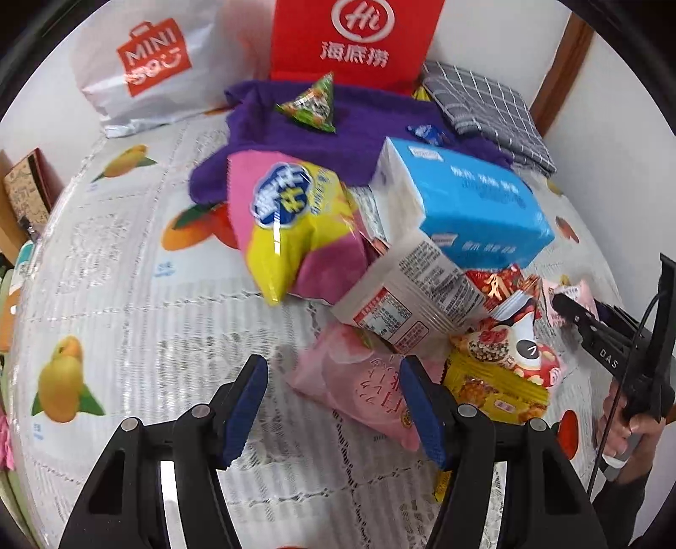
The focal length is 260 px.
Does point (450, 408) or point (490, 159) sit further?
point (490, 159)

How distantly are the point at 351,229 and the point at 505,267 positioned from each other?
164mm

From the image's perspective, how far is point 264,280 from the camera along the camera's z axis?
12.7 cm

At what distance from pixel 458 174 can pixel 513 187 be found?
0.232 feet

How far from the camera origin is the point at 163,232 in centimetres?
16.4

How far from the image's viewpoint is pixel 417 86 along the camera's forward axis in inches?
12.17

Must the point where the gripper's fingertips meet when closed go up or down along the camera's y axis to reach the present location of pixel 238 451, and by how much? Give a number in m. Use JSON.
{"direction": "down", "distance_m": 0.017}

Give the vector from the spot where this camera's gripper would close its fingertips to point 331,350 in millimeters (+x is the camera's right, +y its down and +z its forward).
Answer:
(-1, -5, 3)

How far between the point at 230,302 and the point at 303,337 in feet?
0.16

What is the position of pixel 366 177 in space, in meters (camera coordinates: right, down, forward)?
(0.028, -0.100, 0.207)

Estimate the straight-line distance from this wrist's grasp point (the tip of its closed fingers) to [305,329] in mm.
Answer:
28

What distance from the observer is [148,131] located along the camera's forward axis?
0.23 metres

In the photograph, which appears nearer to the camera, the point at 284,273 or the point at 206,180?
the point at 284,273

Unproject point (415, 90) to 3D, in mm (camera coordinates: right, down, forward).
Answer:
(133, -334, 314)

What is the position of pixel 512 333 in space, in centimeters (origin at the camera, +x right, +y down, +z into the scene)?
(9.7, 2.2, 11.5)

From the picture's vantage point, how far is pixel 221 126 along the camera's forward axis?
0.24m

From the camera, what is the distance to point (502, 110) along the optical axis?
1.182 feet

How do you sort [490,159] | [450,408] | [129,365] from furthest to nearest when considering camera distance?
[490,159], [129,365], [450,408]

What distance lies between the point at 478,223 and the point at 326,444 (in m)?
0.16

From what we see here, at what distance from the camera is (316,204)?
0.12 metres

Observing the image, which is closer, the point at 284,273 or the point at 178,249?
the point at 284,273

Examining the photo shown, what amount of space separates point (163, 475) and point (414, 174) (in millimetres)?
234

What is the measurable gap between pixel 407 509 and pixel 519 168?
1.737 feet

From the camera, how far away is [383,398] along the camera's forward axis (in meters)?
0.12

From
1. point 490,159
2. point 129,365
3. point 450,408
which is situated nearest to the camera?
point 450,408

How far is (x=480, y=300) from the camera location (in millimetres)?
126

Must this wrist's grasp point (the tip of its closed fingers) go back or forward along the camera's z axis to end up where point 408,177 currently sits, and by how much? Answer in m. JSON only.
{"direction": "forward", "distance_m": 0.020}
